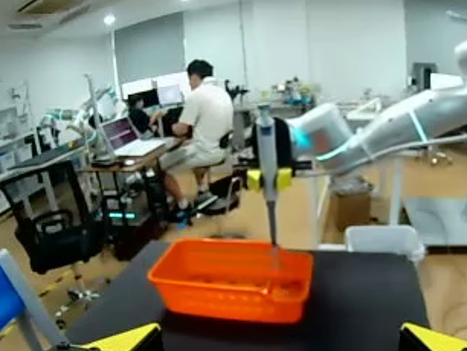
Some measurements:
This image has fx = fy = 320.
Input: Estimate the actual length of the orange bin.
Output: 12.5 inches
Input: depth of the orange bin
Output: 27.1 inches
